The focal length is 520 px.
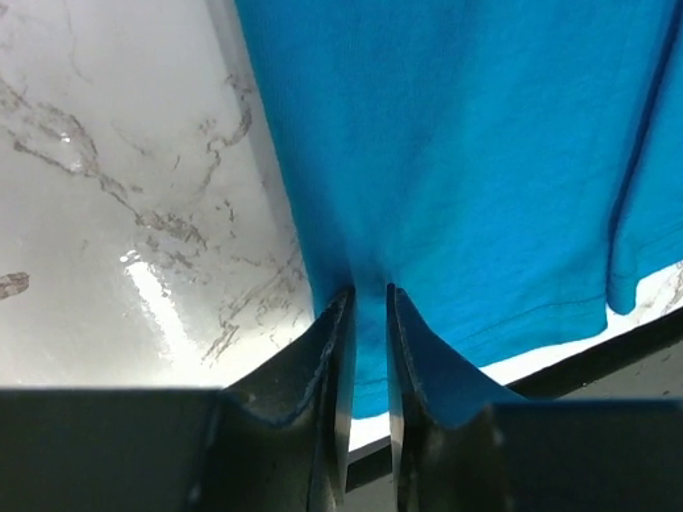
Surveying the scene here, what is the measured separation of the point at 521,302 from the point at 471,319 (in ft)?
0.071

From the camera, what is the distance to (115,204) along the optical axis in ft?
0.353

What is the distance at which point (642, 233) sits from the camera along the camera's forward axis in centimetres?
18.7

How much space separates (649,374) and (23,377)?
12.31 inches

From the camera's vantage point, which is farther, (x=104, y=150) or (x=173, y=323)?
(x=173, y=323)

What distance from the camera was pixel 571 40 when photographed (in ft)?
0.401

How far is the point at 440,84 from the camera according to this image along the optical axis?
4.57 inches

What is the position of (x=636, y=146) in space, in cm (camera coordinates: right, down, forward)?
(9.4, -3.5, 15.7)

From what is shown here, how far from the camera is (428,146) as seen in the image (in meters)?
0.126

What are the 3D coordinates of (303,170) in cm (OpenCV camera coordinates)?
(-0.9, -1.9, 11.7)

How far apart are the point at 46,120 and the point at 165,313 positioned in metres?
0.056

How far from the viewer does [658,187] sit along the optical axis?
17.2 centimetres

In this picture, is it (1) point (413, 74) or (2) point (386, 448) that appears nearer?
(1) point (413, 74)

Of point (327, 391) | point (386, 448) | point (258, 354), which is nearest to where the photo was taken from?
point (327, 391)

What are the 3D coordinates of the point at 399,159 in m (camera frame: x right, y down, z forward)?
(0.014, -0.024, 0.126)

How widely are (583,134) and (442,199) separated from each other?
0.048 m

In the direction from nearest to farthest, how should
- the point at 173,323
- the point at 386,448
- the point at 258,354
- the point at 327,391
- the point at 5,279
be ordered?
1. the point at 327,391
2. the point at 5,279
3. the point at 173,323
4. the point at 258,354
5. the point at 386,448

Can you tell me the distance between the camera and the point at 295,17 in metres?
0.095

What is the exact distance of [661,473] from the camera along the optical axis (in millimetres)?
30

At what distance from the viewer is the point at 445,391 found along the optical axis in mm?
79

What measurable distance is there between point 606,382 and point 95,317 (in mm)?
261

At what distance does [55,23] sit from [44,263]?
50 mm

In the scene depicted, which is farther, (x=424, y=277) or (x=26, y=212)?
(x=424, y=277)
